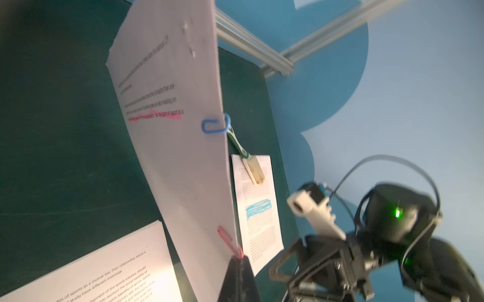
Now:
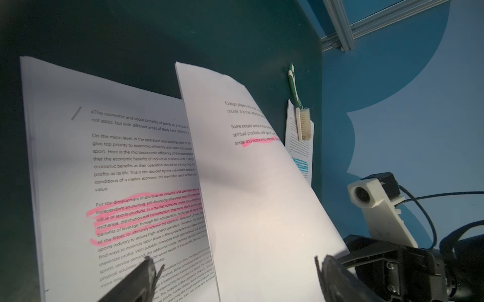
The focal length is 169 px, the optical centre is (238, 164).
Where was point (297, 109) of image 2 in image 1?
[244, 159]
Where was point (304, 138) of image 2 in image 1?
[258, 182]
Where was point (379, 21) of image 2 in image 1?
[309, 45]
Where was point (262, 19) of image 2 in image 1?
hidden
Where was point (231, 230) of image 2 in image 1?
out of view
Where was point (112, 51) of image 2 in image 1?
out of view
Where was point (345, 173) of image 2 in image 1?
hidden
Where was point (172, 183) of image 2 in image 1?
out of view
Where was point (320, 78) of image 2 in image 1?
[268, 105]
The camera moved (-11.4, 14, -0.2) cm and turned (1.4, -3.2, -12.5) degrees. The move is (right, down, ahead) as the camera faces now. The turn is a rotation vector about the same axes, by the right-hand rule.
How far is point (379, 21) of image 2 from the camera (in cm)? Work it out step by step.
Match in image 1: (309, 45)
Lens distortion: small, but non-square pixels can throw off triangulation
Estimated depth ~ 53.3 cm
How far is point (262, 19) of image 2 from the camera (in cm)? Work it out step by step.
Match in image 1: hidden, so can't triangulate
Estimated depth ~ 33.6 cm
